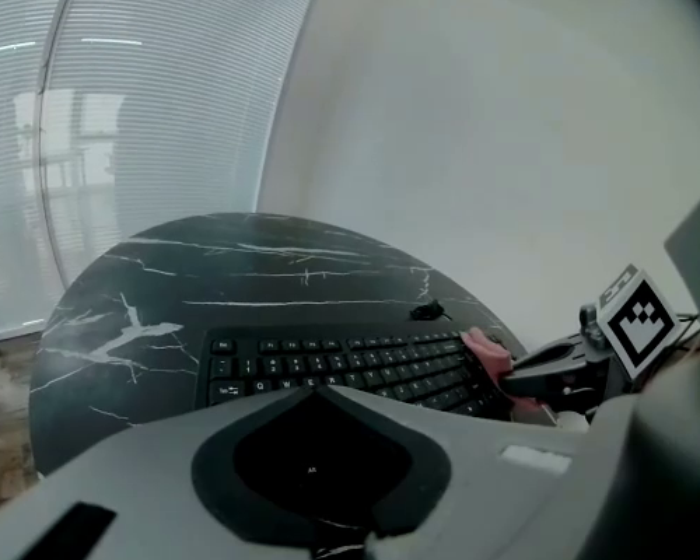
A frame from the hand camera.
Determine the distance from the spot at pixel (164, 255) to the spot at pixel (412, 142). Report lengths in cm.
Estimated: 99.6 centimeters.

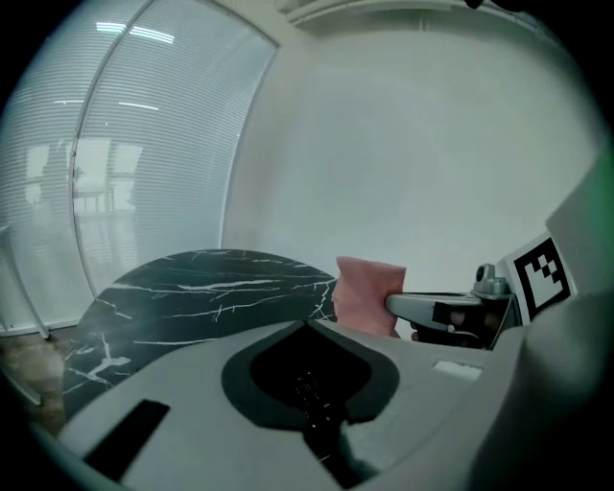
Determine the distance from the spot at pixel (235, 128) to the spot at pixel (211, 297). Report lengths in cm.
Estimated: 115.5 centimeters.

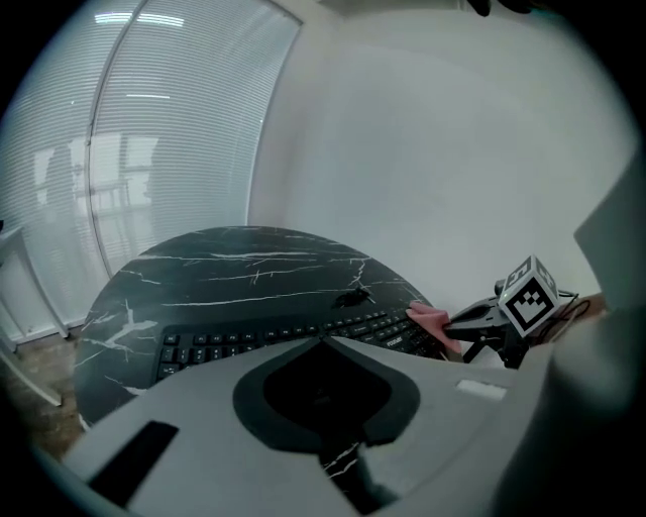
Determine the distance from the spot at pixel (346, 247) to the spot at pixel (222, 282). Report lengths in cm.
Estimated: 47.3 centimeters.

